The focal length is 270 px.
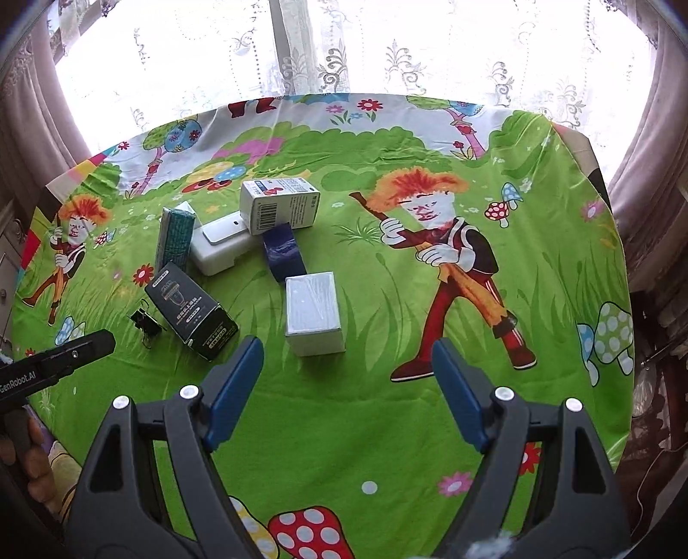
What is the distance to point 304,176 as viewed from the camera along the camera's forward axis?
33.2cm

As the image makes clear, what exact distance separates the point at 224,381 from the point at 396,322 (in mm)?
144

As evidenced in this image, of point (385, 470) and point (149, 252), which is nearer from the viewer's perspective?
point (385, 470)

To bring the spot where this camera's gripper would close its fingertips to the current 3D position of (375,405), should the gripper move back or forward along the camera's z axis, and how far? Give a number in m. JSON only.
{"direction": "forward", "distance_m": 0.029}

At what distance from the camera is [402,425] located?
148mm

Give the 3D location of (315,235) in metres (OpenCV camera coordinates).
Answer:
(-0.033, -0.031, 0.261)

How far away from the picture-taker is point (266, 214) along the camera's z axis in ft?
0.751

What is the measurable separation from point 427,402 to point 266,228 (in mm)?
200

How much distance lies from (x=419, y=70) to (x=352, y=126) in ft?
0.624

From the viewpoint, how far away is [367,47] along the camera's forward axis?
369 mm

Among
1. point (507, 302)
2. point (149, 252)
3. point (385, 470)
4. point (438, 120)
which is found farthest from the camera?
point (438, 120)

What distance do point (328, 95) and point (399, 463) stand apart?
540 mm

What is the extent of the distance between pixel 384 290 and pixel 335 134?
28.9 cm

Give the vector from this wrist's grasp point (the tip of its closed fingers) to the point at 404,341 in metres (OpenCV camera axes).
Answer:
(0.040, 0.018, 0.057)

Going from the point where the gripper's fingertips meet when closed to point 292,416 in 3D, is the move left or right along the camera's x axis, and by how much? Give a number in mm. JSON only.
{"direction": "left", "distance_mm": 39}

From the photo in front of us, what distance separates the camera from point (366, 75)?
0.413m

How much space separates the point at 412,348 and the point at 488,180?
0.249 meters

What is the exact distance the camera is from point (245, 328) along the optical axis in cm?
19.8

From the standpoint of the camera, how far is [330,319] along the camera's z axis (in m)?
0.158

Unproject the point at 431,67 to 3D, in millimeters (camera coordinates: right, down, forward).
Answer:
(158, -378, 377)

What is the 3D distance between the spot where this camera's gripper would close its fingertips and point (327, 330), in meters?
0.029

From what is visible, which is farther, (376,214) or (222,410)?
(376,214)

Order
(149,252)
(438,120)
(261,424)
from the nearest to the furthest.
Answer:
(261,424), (149,252), (438,120)

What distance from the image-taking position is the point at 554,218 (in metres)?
0.208

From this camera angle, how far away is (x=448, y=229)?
25.4cm

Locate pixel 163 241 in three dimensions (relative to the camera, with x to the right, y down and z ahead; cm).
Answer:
(-17.0, -2.4, 19.8)
